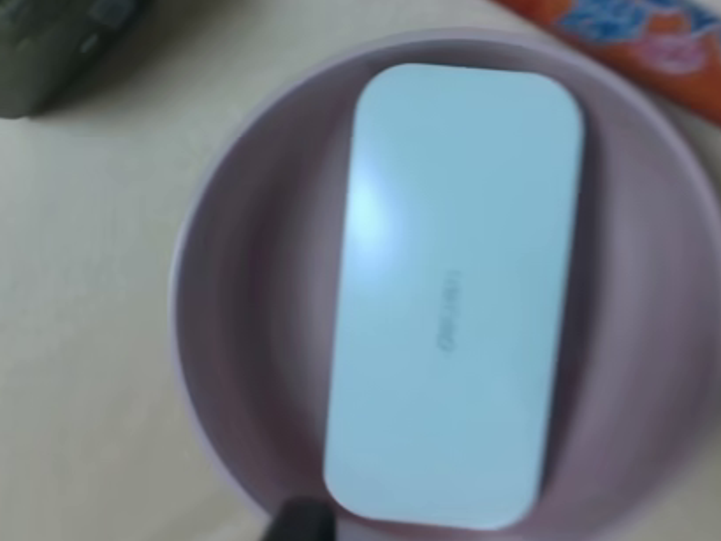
- d(the surface at (58, 411), the surface at (95, 445)): 1.6cm
- pixel of the pink bowl: (670, 382)
